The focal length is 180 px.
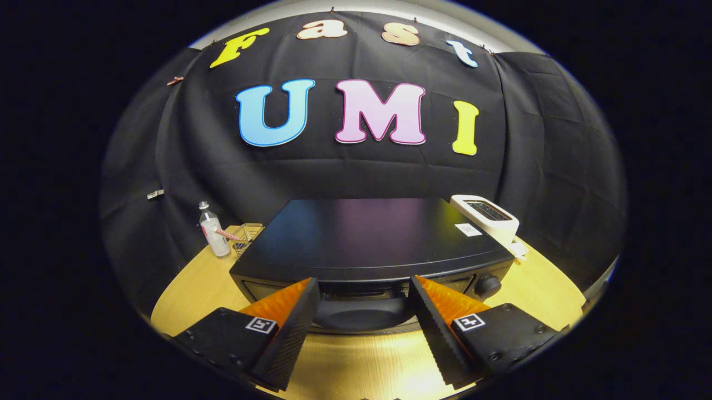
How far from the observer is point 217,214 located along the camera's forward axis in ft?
1.965

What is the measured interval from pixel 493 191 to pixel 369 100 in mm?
845

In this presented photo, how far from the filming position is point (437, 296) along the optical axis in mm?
101

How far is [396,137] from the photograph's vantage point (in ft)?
2.099

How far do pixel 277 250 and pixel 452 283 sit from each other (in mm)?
191

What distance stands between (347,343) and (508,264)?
271mm

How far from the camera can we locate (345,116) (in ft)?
1.911

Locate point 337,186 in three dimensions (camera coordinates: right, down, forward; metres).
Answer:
(-0.088, -0.091, 0.675)

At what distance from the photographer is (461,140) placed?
27.02 inches

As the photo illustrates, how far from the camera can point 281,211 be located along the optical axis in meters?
0.280

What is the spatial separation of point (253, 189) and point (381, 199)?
53.1 cm

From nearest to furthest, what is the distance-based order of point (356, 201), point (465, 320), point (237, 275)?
1. point (465, 320)
2. point (237, 275)
3. point (356, 201)

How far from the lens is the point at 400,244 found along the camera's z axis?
0.640 feet

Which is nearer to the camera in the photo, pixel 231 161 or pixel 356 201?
pixel 356 201

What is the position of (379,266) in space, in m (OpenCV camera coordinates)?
(0.017, 0.063, 0.162)

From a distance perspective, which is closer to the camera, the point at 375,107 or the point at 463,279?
the point at 463,279

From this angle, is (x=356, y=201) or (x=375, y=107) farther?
(x=375, y=107)

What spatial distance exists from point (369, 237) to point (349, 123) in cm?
54.9

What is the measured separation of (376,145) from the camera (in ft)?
2.103

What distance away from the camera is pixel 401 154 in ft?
2.192

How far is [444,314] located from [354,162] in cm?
63.4

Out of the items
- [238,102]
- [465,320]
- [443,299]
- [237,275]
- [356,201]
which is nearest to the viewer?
[465,320]

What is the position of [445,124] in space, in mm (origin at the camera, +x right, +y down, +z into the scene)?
(361, -412, 646)
